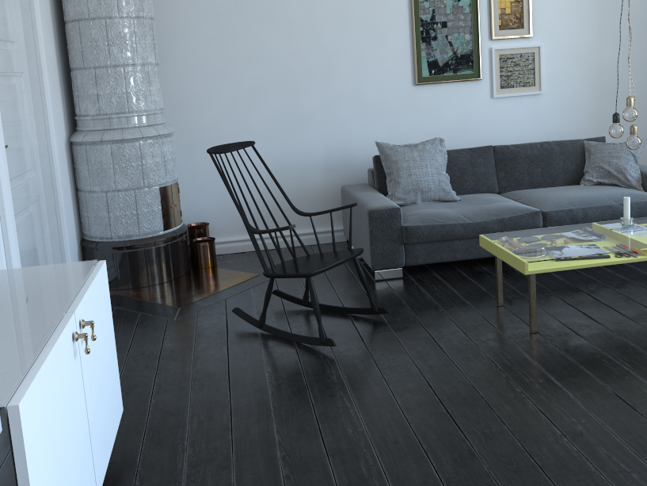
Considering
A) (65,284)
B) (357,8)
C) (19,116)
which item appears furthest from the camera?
(65,284)

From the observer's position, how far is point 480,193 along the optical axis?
17.4 ft

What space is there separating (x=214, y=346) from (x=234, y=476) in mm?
1228

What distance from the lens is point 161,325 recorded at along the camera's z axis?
4087 millimetres

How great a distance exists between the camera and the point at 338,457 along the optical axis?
2.62m

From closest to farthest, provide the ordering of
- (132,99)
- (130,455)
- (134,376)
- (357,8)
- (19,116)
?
(130,455) → (134,376) → (19,116) → (132,99) → (357,8)

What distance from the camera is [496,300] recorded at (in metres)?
4.01

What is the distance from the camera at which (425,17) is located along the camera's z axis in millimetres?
5381

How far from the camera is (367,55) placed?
17.7 feet

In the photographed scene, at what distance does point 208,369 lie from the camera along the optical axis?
11.3ft

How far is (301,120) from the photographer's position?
5.43 metres

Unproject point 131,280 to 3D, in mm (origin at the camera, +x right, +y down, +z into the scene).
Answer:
(-1311, 249, 4806)

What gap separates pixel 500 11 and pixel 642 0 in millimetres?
1249

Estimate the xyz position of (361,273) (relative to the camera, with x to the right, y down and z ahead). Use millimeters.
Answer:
(211, 163, 3899)

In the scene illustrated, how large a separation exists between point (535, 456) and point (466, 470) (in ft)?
0.86

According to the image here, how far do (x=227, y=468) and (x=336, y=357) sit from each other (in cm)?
99

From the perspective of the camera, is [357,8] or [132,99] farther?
[357,8]

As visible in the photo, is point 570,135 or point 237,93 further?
point 570,135

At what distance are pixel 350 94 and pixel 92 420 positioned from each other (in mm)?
3735

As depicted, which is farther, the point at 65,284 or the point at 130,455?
the point at 65,284

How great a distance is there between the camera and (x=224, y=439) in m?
2.80

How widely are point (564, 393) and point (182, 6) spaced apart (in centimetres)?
380

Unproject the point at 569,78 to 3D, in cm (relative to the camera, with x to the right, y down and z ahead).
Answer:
(205, -136, 568)
